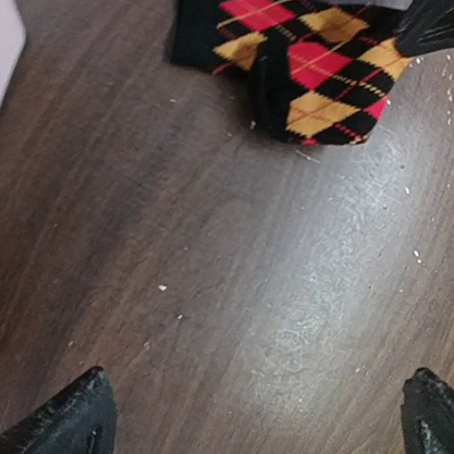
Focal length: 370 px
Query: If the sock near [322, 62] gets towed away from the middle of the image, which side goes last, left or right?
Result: left
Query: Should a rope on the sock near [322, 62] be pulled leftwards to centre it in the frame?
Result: yes
